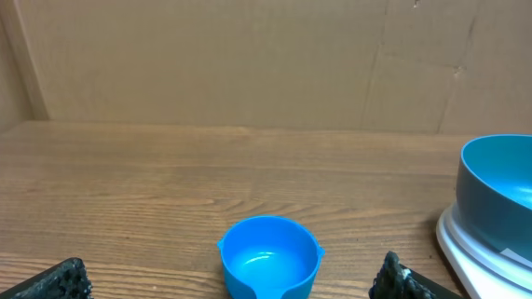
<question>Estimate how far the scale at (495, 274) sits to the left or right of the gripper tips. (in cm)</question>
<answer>23.0 to the right</answer>
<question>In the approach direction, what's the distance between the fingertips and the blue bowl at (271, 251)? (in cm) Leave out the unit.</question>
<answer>16.8</answer>
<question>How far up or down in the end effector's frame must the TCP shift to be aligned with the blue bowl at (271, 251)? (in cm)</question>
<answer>14.0 down</answer>
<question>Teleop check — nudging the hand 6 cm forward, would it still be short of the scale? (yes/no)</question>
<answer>yes</answer>
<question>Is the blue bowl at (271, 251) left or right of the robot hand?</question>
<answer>right</answer>
